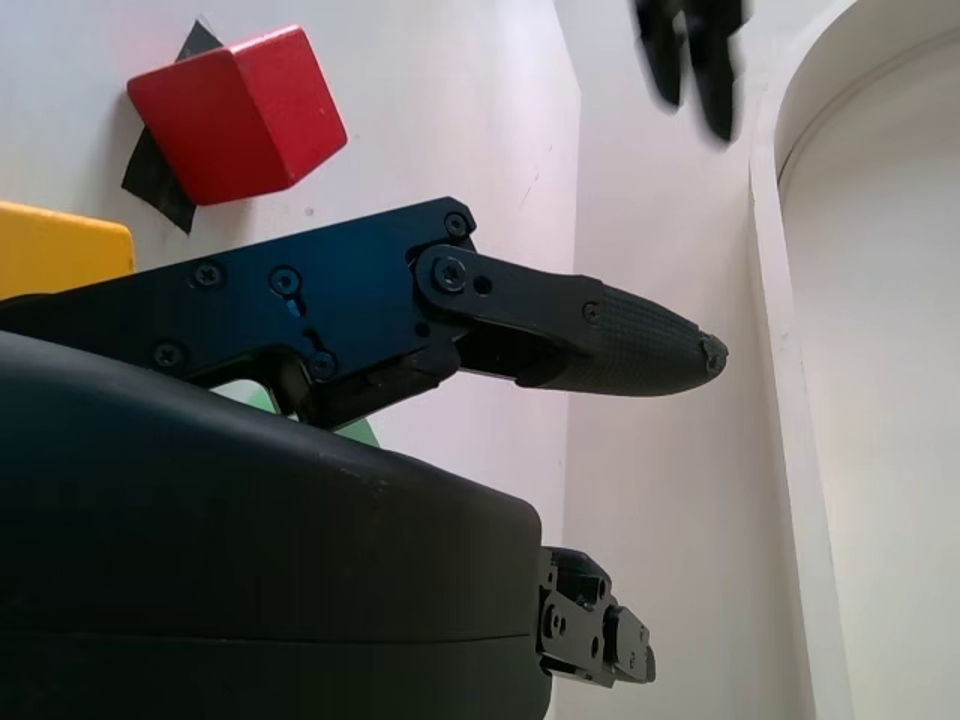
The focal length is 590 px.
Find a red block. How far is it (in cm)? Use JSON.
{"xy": [237, 113], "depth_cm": 19.5}
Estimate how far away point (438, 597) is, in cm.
7.4
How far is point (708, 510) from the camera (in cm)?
69.5
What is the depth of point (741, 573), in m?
0.663
